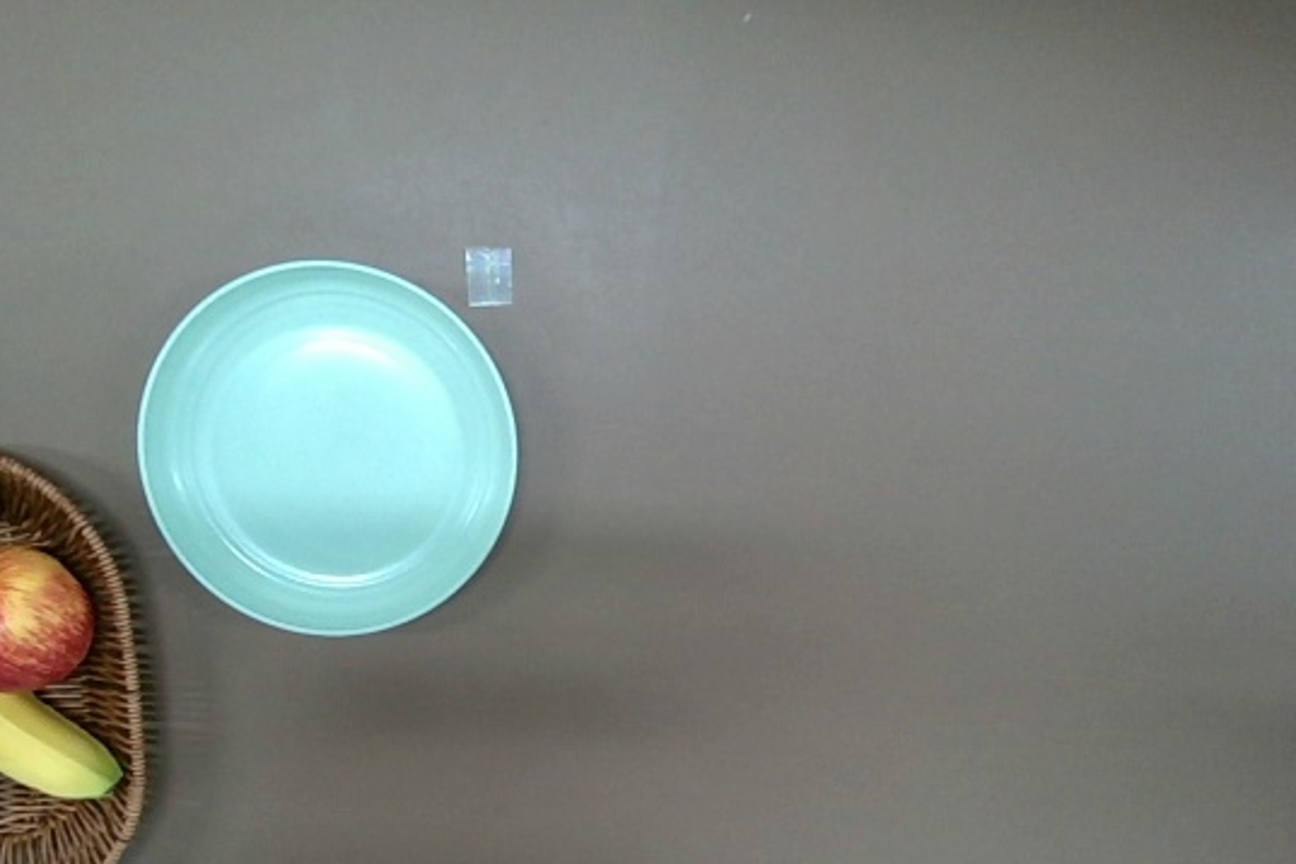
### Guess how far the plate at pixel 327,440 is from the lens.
51.2 centimetres

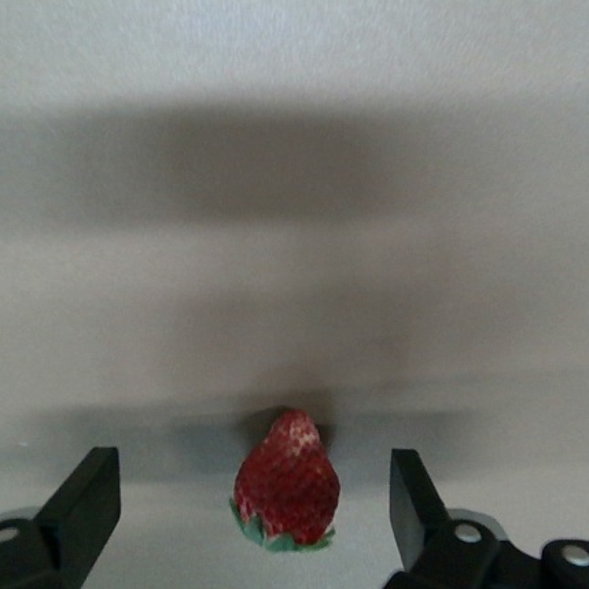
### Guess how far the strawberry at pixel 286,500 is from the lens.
13.7 centimetres

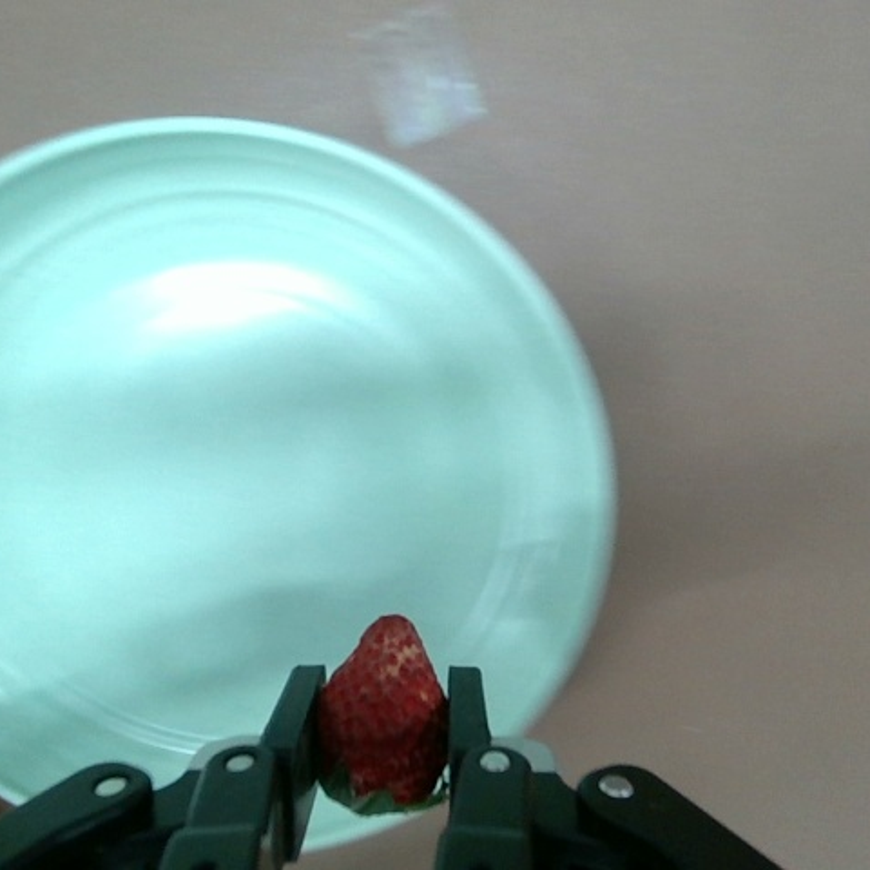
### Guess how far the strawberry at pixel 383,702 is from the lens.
13.2 centimetres

